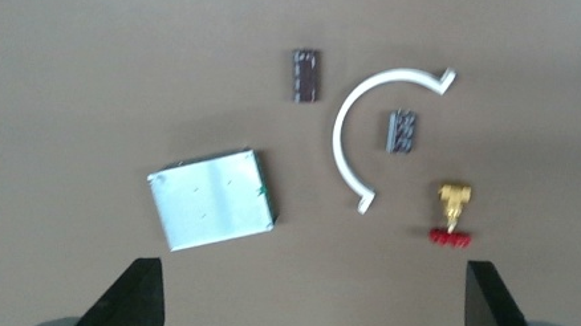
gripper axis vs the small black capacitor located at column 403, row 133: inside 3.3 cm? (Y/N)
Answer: N
